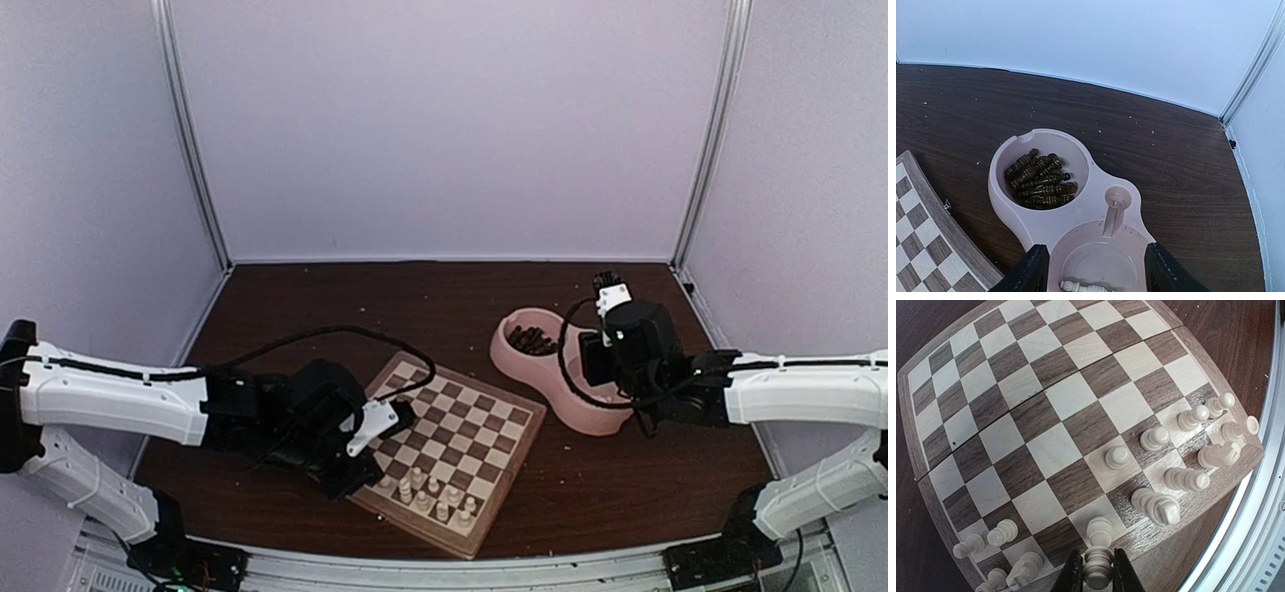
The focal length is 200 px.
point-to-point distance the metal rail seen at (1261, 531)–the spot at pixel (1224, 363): 0.19 meters
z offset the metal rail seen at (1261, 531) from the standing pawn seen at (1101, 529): 0.04 meters
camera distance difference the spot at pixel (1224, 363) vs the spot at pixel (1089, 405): 0.03 meters
